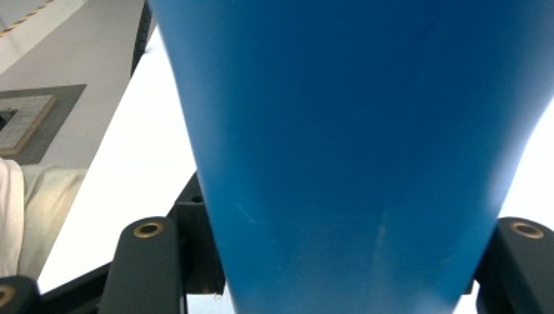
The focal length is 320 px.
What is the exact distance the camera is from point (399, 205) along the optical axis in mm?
49

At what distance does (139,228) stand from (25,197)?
356 mm

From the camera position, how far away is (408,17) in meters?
0.034

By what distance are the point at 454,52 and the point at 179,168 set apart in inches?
8.38

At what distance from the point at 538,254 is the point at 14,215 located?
1.355ft

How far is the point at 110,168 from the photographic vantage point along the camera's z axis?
9.13 inches

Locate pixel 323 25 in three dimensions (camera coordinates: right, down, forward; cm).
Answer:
(0.5, -1.4, 3.5)

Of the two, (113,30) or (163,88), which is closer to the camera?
(163,88)

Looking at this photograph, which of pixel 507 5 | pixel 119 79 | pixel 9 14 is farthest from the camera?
pixel 9 14

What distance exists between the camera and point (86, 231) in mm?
191

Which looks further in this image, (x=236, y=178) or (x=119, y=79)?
(x=119, y=79)

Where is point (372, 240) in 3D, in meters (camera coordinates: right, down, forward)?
(0.016, 0.014, 0.053)

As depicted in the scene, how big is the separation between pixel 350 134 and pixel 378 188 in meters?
0.011

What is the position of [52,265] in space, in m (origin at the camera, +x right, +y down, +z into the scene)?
(-0.121, 0.059, 0.176)

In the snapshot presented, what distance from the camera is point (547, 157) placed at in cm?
21.8

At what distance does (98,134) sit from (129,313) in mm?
1483

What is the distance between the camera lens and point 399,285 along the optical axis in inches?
2.41

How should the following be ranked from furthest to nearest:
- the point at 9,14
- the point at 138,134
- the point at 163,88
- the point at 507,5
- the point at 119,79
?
1. the point at 9,14
2. the point at 119,79
3. the point at 163,88
4. the point at 138,134
5. the point at 507,5

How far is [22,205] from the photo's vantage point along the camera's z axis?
336 millimetres

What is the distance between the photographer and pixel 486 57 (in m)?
0.035

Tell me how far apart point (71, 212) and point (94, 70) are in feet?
6.151

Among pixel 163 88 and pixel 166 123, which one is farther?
pixel 163 88

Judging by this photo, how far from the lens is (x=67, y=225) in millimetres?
196
